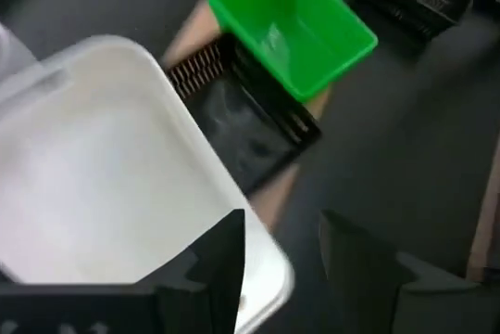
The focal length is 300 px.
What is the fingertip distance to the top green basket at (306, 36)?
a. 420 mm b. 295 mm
b
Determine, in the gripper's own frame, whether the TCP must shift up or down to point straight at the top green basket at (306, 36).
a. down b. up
b
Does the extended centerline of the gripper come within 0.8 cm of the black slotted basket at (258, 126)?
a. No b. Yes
a
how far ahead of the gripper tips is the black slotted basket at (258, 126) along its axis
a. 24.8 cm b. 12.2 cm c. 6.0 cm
a
